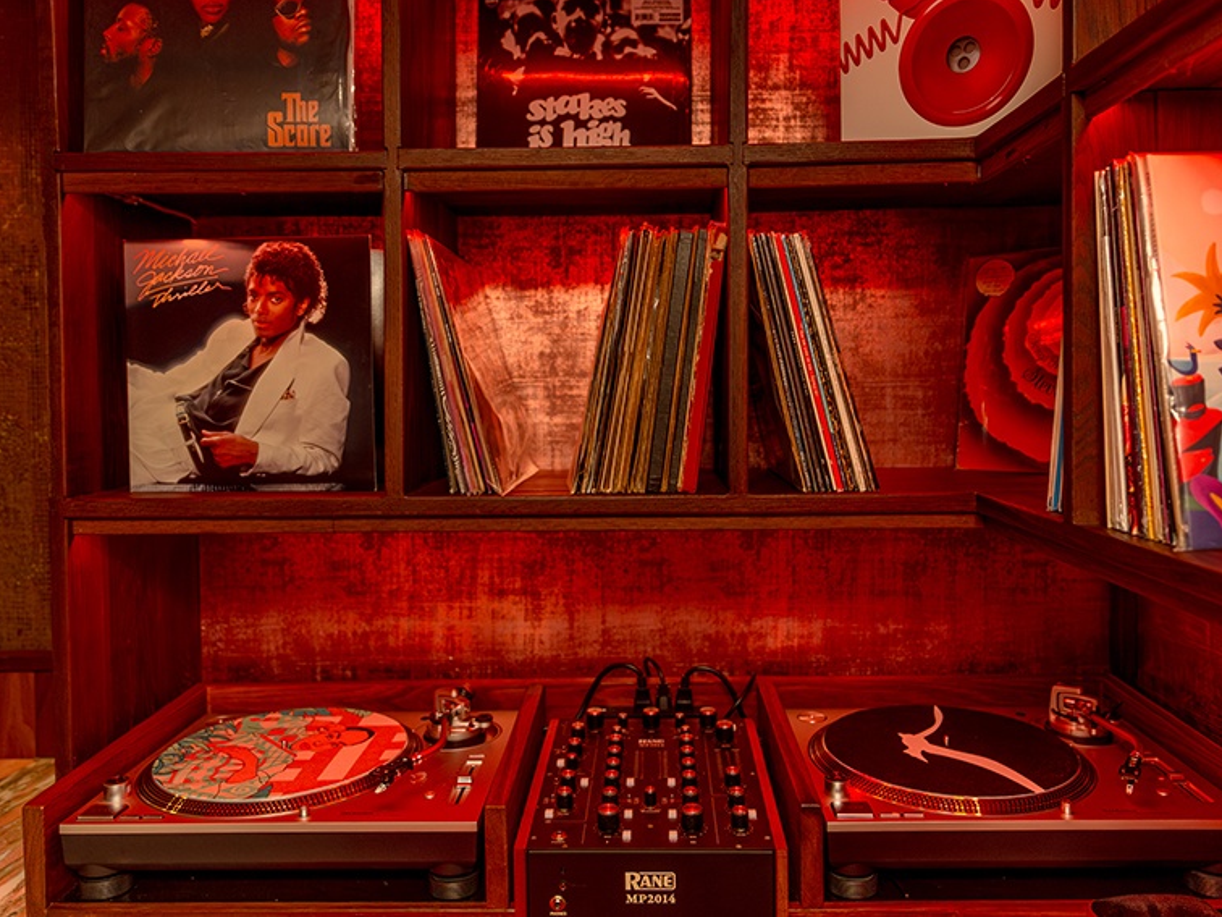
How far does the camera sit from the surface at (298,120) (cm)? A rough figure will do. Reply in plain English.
Approximately 131 cm.
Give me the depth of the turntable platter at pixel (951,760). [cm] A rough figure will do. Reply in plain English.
Around 125 cm.
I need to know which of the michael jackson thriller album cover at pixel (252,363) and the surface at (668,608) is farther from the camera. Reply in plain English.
That's the surface at (668,608).
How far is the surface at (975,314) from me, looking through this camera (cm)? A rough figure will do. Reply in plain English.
Roughly 152 cm.
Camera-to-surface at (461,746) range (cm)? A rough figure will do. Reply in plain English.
Roughly 137 cm from the viewpoint.
